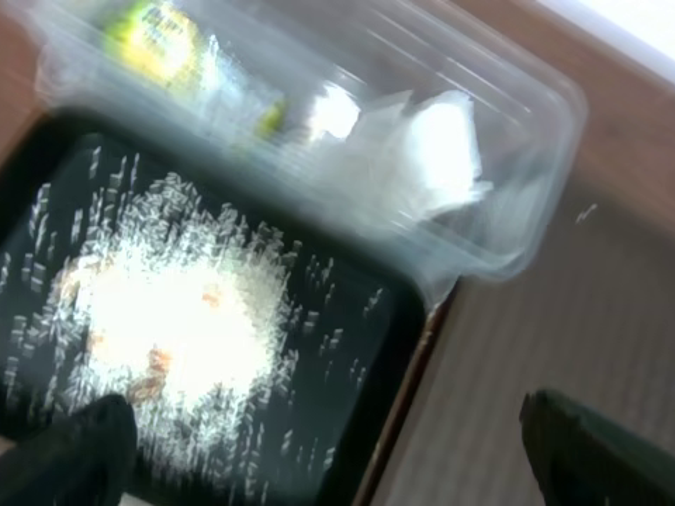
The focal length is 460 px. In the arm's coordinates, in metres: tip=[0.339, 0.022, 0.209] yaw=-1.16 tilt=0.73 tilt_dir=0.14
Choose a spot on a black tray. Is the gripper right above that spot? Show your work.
Black tray: pixel (324, 409)
Spot straight below the gripper: (243, 382)
Gap right in the picture ≈ 0.054 m
Gap up in the picture ≈ -0.018 m
Picture right, in the arm's axes = (cos(yaw), sin(yaw)) = (cos(-1.16), sin(-1.16)) = (0.399, -0.917)
Picture up, in the arm's axes = (-sin(yaw), cos(yaw)) = (0.917, 0.399)
Move = gap right × picture right + gap up × picture up = 0.054 × (0.399, -0.917) + (-0.018) × (0.917, 0.399) = (0.005, -0.057) m
Target = tip + move = (0.339, 0.022) + (0.005, -0.057) = (0.344, -0.035) m
Distance to move = √(0.005² + (-0.057)²) = 0.057 m
Lined up (within 0.02 m)? 0.057 ≥ 0.02, so no
